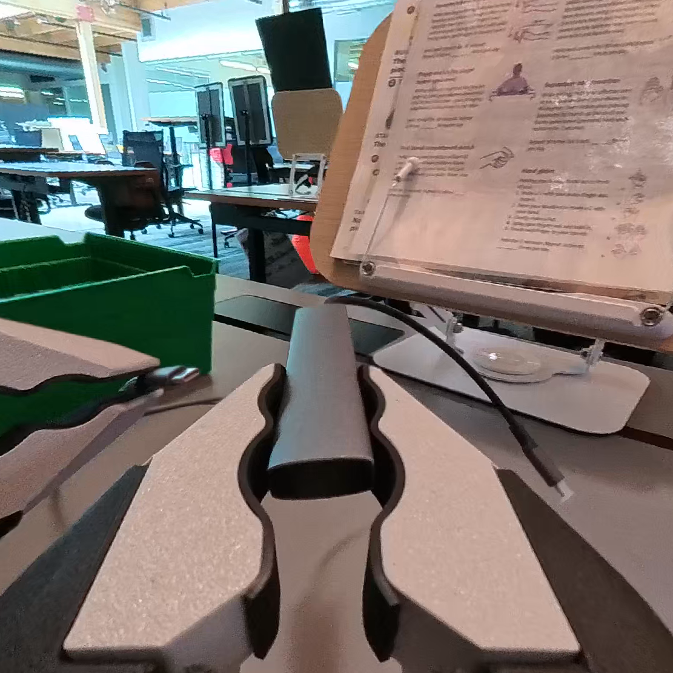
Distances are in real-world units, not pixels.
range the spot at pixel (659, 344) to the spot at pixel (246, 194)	85.4 inches
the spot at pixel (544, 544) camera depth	2.9 inches
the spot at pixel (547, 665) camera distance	2.2 inches
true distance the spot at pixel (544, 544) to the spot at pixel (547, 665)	0.8 inches
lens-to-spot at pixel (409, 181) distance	16.1 inches
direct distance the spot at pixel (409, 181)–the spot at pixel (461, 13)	5.1 inches
